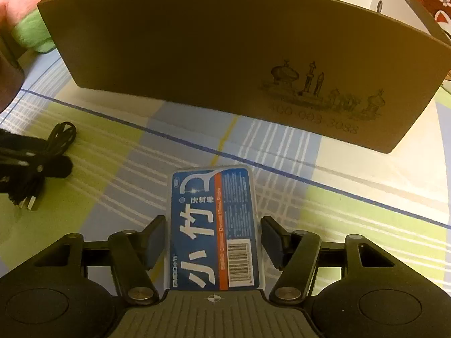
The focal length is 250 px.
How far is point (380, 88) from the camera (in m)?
0.137
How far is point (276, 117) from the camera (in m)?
0.202
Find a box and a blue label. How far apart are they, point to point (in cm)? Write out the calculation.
Box: pixel (306, 37), depth ≈ 12.9 cm
Blue label: pixel (213, 250), depth ≈ 11.6 cm
Gap across the image ≈ 12.9 cm
Depth gap = 12.9 - 11.6 = 1.3 cm
Straight-line distance = √(gap across the image² + depth gap²) = √(12.9² + 1.3²) = 13.0 cm
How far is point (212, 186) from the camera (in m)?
0.136
